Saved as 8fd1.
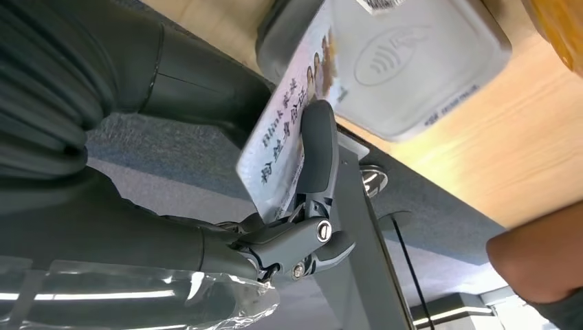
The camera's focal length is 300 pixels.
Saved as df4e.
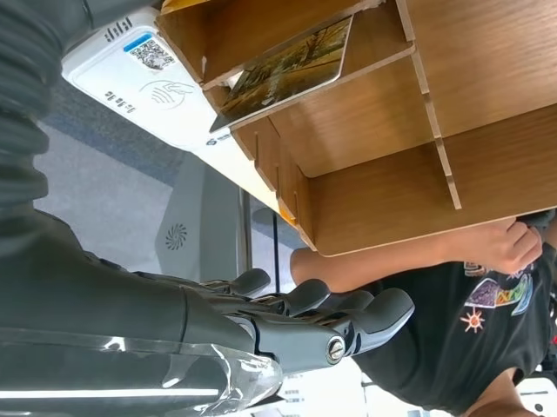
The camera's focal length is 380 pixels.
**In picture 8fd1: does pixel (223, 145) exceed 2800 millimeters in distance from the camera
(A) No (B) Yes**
A

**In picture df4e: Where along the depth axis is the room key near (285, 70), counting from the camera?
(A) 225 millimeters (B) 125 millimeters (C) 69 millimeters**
B

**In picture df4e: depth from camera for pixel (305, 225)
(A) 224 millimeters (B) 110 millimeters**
A

